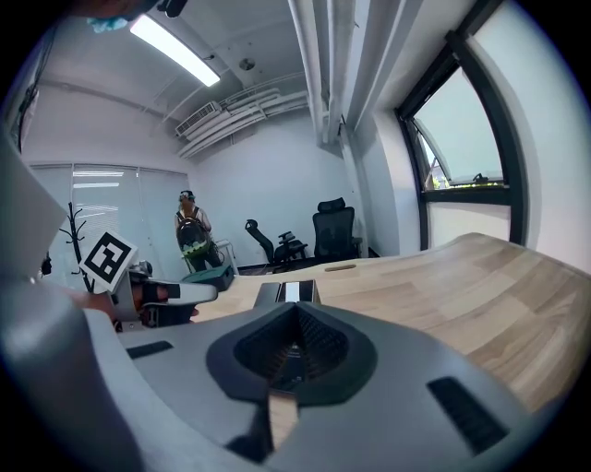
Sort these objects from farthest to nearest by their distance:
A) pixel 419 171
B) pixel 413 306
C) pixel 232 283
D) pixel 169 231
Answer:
pixel 169 231, pixel 419 171, pixel 232 283, pixel 413 306

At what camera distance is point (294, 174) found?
2215 millimetres

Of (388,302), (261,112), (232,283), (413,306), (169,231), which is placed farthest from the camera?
(169,231)

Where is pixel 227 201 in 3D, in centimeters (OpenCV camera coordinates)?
(-131.3, -63.7, 251.7)

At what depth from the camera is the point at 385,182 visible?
1185 mm

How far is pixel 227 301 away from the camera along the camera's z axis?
41.2 centimetres

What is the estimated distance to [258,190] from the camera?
2.372 m

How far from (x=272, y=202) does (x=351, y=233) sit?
4.844 feet

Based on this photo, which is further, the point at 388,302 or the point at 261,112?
the point at 261,112

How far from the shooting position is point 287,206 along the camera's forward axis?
2.331 metres

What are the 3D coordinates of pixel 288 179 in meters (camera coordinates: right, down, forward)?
(-0.112, -0.922, 2.244)

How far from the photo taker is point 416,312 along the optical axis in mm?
199

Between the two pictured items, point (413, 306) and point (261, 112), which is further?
point (261, 112)

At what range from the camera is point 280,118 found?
2.076 metres

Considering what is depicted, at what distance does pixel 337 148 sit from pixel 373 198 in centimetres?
106.8

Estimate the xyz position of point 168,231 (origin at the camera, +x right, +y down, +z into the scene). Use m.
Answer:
(-2.213, -0.040, 1.942)

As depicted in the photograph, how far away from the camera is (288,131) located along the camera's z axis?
2095 millimetres

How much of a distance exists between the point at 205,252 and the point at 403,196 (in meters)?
2.114

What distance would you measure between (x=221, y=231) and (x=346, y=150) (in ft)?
8.667

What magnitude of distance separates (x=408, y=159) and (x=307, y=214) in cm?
159.6

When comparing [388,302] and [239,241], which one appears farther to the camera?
[239,241]

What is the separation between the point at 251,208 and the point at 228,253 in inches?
34.91

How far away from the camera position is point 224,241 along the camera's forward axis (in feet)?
7.024
